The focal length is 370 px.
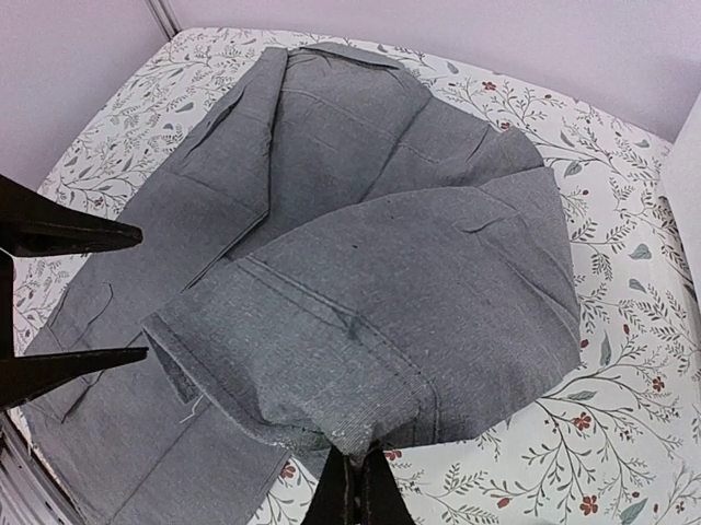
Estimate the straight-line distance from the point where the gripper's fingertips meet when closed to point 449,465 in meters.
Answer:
0.209

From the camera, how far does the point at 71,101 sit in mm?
510

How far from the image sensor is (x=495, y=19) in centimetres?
37.7

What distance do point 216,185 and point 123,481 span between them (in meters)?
0.321

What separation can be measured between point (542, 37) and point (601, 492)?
49.3cm

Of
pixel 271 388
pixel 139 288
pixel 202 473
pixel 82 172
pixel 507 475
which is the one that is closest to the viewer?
pixel 271 388

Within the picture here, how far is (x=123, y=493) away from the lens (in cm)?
26.3

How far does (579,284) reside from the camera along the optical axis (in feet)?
0.987

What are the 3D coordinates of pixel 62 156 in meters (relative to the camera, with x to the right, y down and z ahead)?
(-0.499, -0.179, 0.492)

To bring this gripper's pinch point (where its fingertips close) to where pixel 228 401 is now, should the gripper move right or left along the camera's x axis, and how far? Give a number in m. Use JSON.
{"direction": "left", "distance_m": 0.035}

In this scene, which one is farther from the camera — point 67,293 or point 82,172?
point 82,172

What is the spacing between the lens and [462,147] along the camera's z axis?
37.3 cm

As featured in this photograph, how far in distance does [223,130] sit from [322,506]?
42.9cm

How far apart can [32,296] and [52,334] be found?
0.092 metres

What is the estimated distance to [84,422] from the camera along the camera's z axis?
0.294 meters

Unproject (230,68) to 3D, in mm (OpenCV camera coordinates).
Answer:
(-188, -297, 504)

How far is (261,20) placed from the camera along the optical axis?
0.541 meters

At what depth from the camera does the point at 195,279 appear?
1.135 ft

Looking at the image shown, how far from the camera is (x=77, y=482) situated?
0.868ft

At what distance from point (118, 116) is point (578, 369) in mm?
710

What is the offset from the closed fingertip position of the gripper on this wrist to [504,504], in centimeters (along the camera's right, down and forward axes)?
(11.9, 14.1, 14.2)

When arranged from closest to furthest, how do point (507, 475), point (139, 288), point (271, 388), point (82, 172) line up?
1. point (271, 388)
2. point (507, 475)
3. point (139, 288)
4. point (82, 172)

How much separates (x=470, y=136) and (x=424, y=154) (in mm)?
57

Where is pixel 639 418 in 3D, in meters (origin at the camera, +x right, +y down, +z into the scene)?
(0.253, 0.140, 0.242)

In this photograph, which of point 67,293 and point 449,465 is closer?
point 449,465

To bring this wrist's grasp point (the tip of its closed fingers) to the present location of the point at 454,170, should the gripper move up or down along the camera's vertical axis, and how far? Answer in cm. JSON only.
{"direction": "up", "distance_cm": 14.3}

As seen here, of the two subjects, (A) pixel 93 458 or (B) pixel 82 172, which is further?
(B) pixel 82 172
